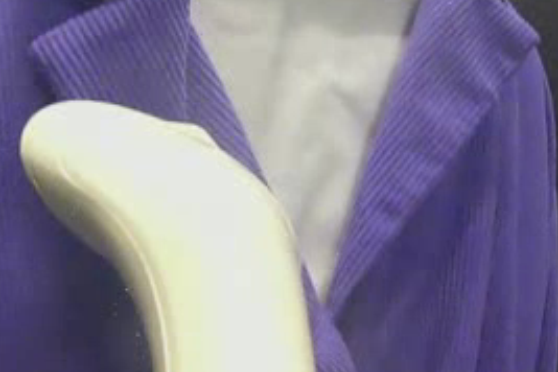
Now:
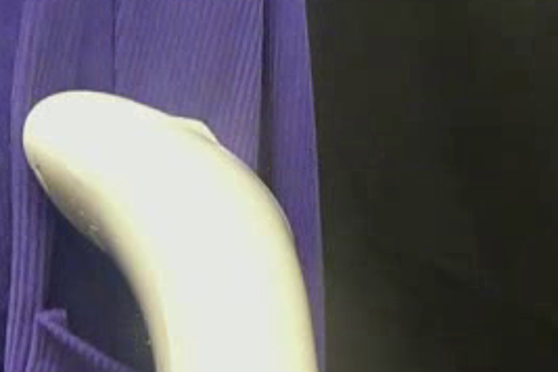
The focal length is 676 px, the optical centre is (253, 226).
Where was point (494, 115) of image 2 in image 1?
out of view
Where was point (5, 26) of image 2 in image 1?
out of view
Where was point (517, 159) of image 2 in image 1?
out of view
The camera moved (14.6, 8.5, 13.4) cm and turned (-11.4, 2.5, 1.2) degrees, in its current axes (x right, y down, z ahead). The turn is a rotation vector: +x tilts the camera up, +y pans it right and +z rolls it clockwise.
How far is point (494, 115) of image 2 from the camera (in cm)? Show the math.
Match in image 1: out of view, so can't triangulate
Depth by eye ≈ 60.3 cm
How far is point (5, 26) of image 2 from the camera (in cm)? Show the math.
Match in image 1: out of view, so can't triangulate
Depth by eye ≈ 18.6 cm
